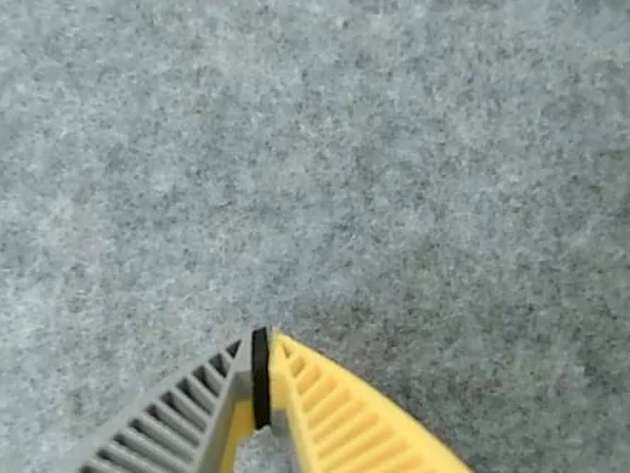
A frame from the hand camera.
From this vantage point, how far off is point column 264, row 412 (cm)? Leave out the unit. 11.9
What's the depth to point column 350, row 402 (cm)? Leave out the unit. 10.9
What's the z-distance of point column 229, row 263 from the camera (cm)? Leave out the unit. 13.7
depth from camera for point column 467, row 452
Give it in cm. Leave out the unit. 13.0
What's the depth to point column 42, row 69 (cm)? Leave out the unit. 14.5
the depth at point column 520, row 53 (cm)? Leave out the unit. 13.6
